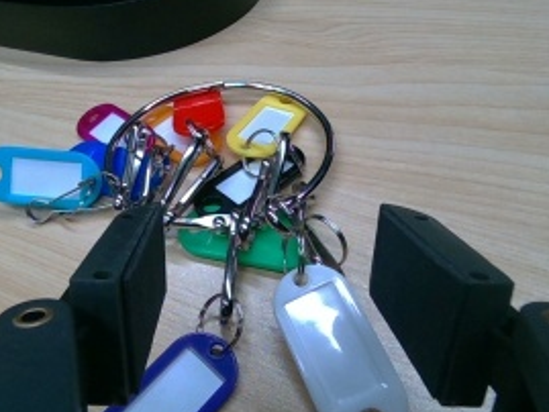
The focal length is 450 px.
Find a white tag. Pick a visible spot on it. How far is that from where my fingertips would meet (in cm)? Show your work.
Where the fingertips would meet: pixel (269, 248), depth: about 11.2 cm
White tag: pixel (337, 349), depth: about 11.4 cm
Forward = object depth - fingertip depth = 11.4 - 11.2 = 0.2 cm
Right of the fingertips: about 1.8 cm
Down from the fingertips: about 2.6 cm
Straight-line distance = sqrt(forward^2 + right^2 + down^2) = sqrt(0.2^2 + 1.8^2 + 2.6^2) = 3.2 cm
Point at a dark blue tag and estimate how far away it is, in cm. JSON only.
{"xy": [166, 396], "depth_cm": 11.7}
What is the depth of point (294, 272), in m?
0.12
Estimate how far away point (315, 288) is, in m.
0.12
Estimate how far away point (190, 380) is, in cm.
11.9
